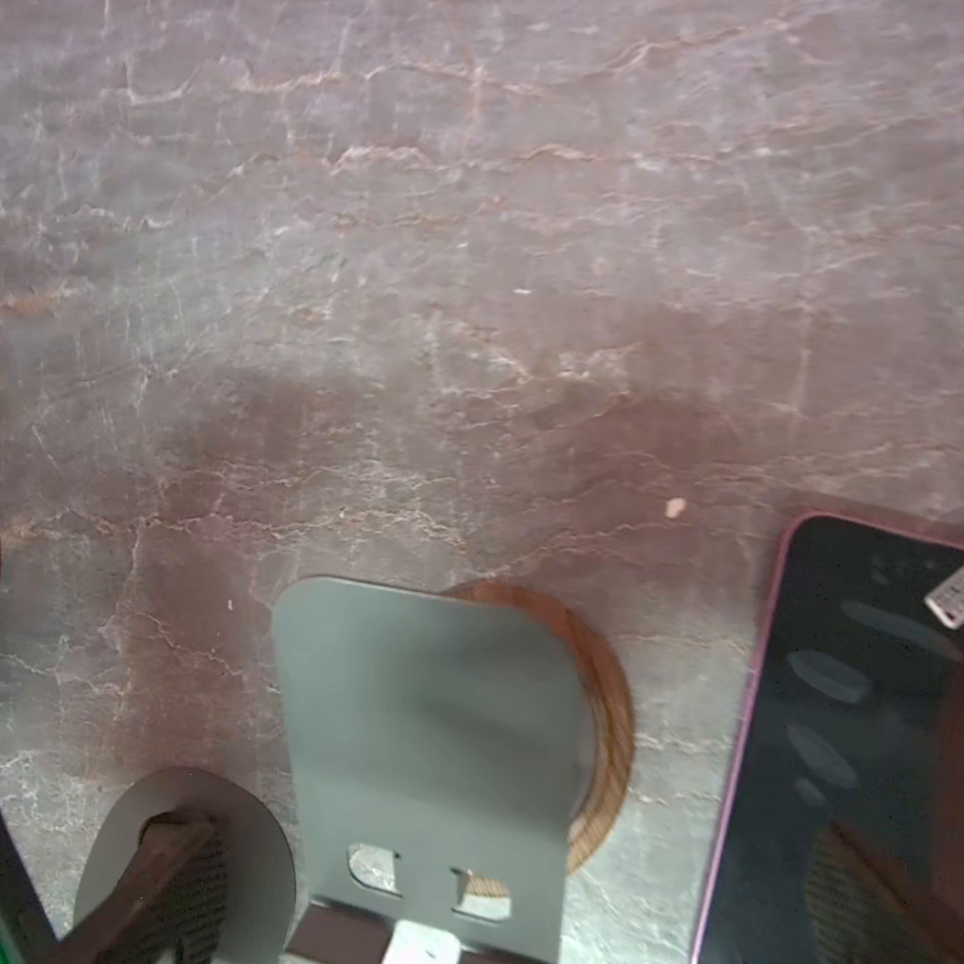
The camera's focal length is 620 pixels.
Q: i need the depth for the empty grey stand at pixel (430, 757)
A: Roughly 13 cm from the viewpoint.
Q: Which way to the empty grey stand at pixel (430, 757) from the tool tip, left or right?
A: I'd say left.
